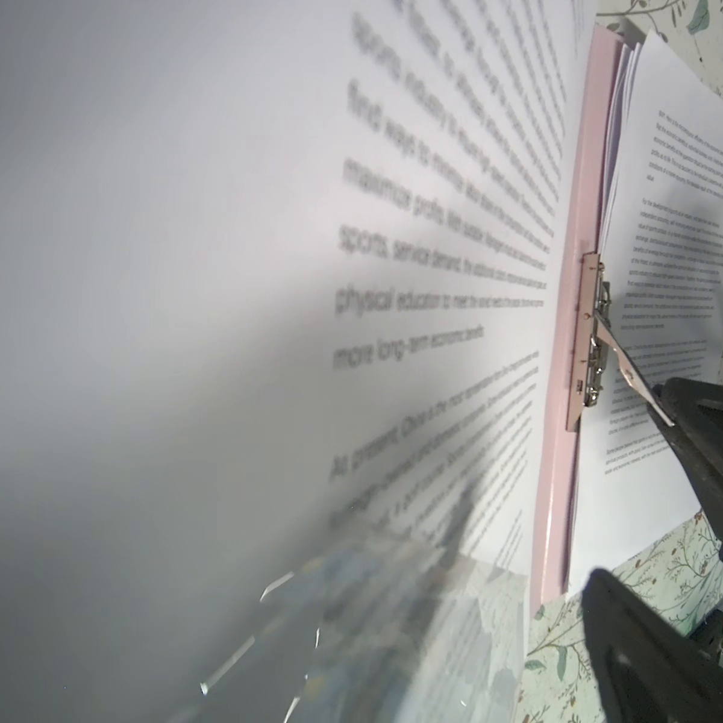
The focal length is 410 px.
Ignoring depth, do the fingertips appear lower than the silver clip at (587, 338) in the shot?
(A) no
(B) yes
(B)
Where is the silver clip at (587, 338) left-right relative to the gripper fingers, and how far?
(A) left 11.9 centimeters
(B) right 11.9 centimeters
(B)
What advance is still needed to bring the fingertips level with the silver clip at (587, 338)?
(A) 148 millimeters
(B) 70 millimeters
(A)
